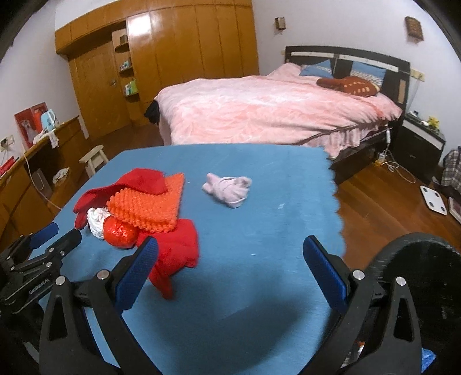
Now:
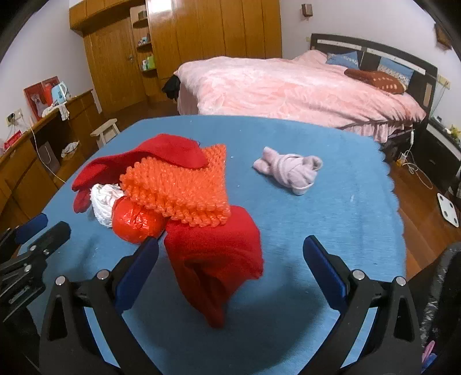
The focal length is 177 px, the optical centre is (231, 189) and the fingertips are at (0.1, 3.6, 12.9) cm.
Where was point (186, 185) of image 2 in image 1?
[148, 206]
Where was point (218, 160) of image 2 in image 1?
[176, 186]
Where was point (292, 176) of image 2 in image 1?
[225, 194]
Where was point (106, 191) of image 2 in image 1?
[98, 212]
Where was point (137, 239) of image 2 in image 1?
[119, 243]
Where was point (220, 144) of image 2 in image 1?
[180, 172]
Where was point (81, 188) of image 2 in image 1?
[80, 211]
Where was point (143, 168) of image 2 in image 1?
[120, 196]
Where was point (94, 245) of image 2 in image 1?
[91, 252]
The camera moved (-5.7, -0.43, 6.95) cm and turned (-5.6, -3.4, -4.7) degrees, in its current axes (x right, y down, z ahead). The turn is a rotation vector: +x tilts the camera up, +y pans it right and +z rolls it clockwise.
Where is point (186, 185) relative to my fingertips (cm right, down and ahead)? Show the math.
Match in image 1: (148, 206)
Lens distortion: too large to triangulate
Depth by eye ≈ 15.0 cm
Right of the camera = (x − centre x) × depth / focal length = (186 − 231) × 15.0 / 177 = -3.8 cm
Down from the camera = (y − centre y) × depth / focal length = (185 − 189) × 15.0 / 177 = -0.3 cm
Offset = (right, down, depth) − fingertips = (-3.8, -0.3, 15.0) − (0.1, 3.6, 12.9) = (-3.9, -3.9, 2.1) cm
Between the fingers? no
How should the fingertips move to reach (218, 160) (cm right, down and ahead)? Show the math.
Match in image 1: (176, 186)
Lens distortion: too large to triangulate
Depth by eye ≈ 21.4 cm
Right of the camera = (x − centre x) × depth / focal length = (218 − 231) × 21.4 / 177 = -1.6 cm
Down from the camera = (y − centre y) × depth / focal length = (160 − 189) × 21.4 / 177 = -3.5 cm
Offset = (right, down, depth) − fingertips = (-1.6, -3.5, 21.4) − (0.1, 3.6, 12.9) = (-1.7, -7.1, 8.5) cm
Between the fingers? no
